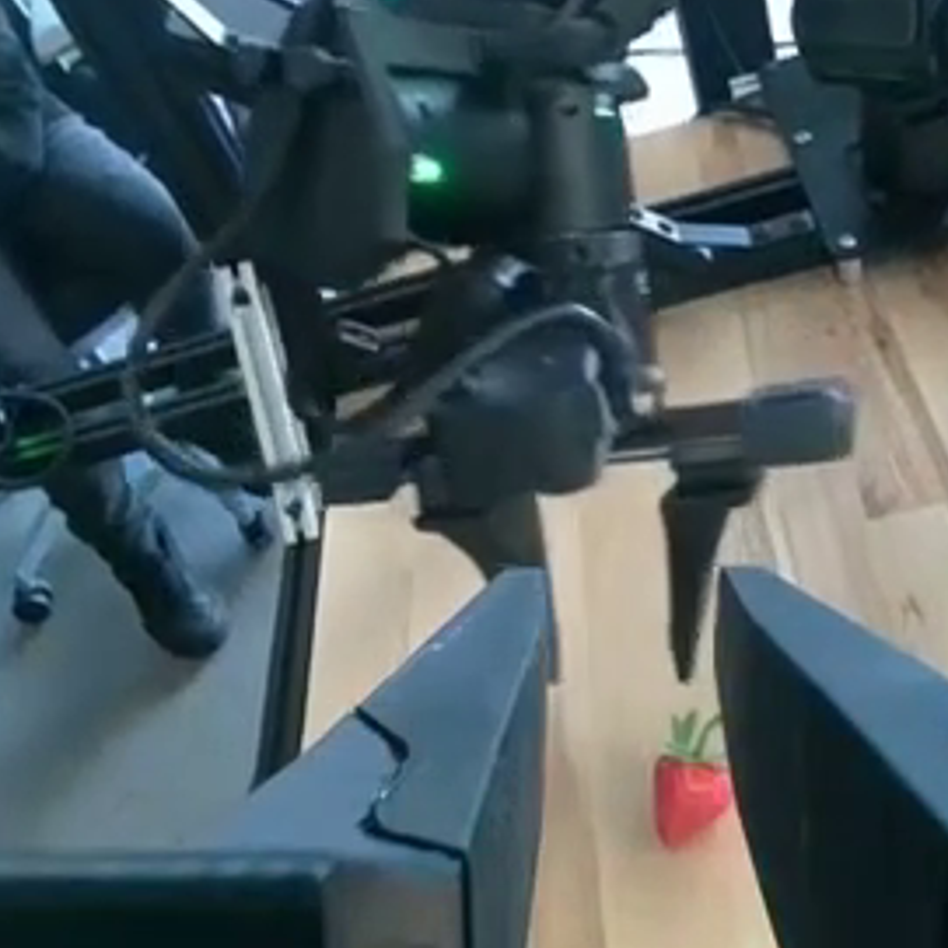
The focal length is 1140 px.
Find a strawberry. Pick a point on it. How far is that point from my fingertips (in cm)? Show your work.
Where the fingertips would meet: pixel (649, 605), depth: about 10.9 cm
Strawberry: pixel (694, 795), depth: about 42.9 cm
Ahead = object depth - fingertip depth = 42.9 - 10.9 = 32.0 cm
Right of the fingertips: about 4.8 cm
Down from the fingertips: about 12.7 cm
Straight-line distance = sqrt(ahead^2 + right^2 + down^2) = sqrt(32.0^2 + 4.8^2 + 12.7^2) = 34.8 cm
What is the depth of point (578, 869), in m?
0.433
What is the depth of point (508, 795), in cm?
7.2
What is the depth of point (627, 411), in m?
0.353
